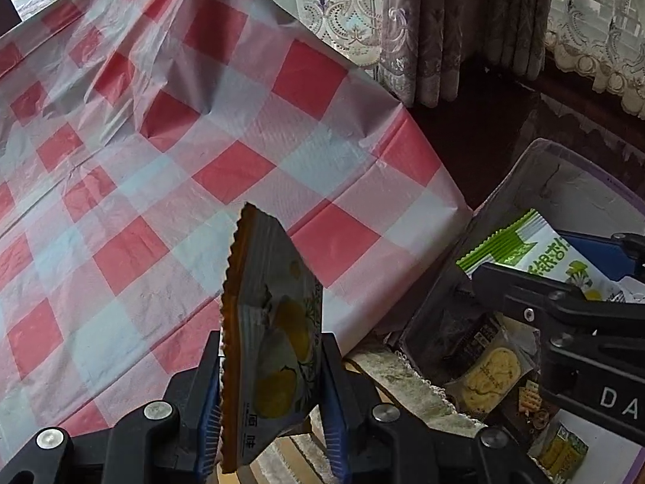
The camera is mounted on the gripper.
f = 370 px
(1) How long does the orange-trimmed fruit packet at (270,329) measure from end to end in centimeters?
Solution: 5.5 centimeters.
